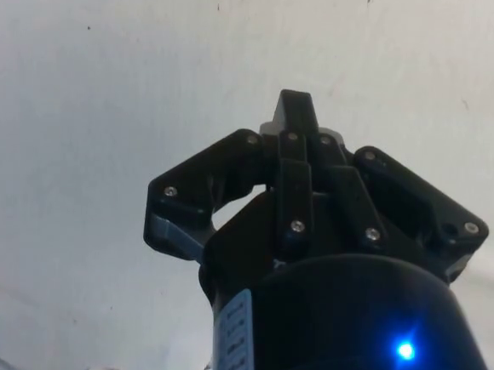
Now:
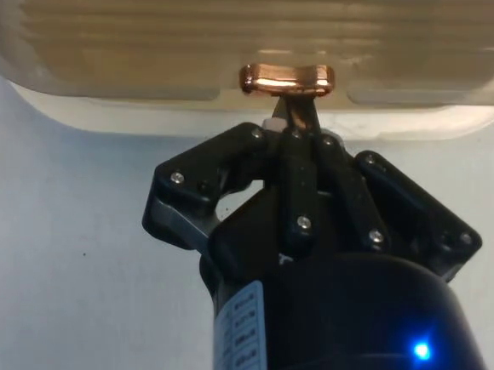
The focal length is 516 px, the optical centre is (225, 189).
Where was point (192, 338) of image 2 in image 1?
[195, 124]
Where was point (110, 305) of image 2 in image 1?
[109, 86]
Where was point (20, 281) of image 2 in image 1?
[10, 54]
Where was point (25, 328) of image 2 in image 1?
[20, 106]
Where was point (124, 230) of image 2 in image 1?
[122, 1]
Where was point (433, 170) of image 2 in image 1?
out of view
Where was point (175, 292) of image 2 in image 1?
[178, 75]
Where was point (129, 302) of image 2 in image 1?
[130, 83]
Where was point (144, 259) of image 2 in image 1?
[145, 37]
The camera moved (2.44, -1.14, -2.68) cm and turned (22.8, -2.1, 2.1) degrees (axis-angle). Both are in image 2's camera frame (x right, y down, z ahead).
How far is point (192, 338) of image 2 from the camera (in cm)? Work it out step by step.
Same point in image 1: (195, 124)
Lens distortion: small
With the camera's turn undone = (195, 124) rotated by (-22.8, 2.1, -2.1) degrees = (215, 334)
Shift in x = 215 - 192 = 23 px
Pixels from centre = 215 - 225 = -10 px
Depth = (focal length × move right - pixels from centre × move ahead) / shift = (516 × 2.44 - (-10) × (-2.68)) / 23 = (1259.04 - 26.8) / 23 = 1232.24 / 23 = 53.6 cm
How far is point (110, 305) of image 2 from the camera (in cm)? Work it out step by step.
Same point in image 1: (109, 86)
Lens distortion: small
With the camera's turn undone = (109, 86) rotated by (-22.8, 2.1, -2.1) degrees = (129, 298)
Shift in x = 129 - 110 = 19 px
Pixels from centre = 129 - 225 = -96 px
Depth = (focal length × move right - pixels from centre × move ahead) / shift = (516 × 2.44 - (-96) × (-2.68)) / 19 = (1259.04 - 257.28) / 19 = 1001.76 / 19 = 52.7 cm
